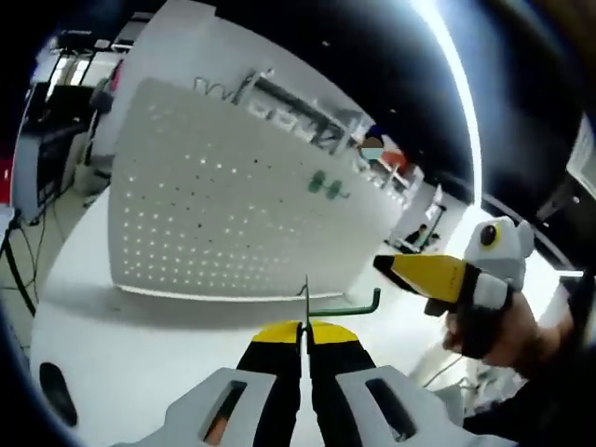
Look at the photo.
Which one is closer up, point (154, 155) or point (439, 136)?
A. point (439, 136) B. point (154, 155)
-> B.
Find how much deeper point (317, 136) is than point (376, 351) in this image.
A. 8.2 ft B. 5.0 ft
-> A.
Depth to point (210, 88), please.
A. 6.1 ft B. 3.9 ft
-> A.
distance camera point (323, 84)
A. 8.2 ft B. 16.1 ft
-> A.
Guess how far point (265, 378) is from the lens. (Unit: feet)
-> 0.2 ft.
